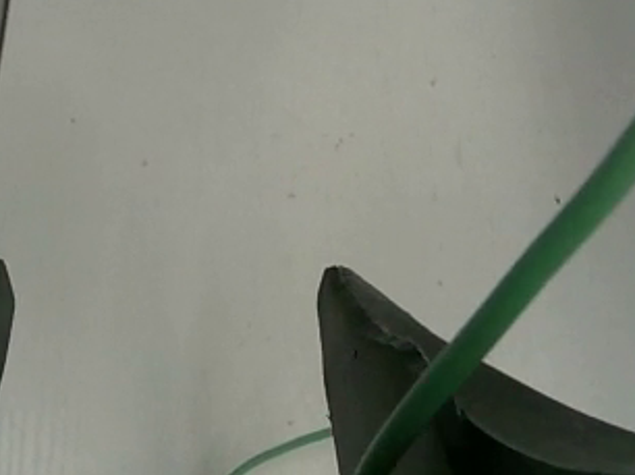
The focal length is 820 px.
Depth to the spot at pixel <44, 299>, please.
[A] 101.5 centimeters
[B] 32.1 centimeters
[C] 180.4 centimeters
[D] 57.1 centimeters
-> [B]
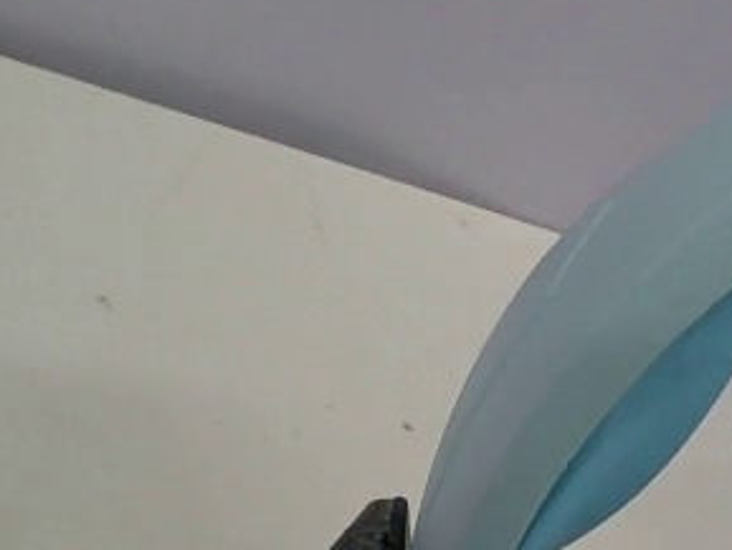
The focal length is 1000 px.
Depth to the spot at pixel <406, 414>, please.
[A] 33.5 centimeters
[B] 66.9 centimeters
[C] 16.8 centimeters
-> [B]
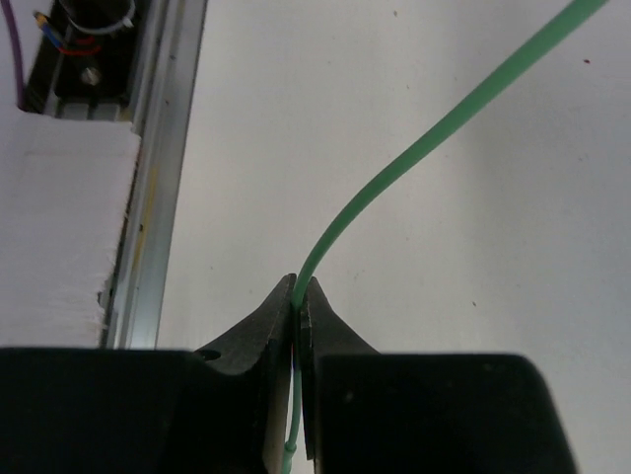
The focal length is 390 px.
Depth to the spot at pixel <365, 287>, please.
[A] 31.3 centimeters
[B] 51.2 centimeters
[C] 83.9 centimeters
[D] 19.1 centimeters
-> [A]
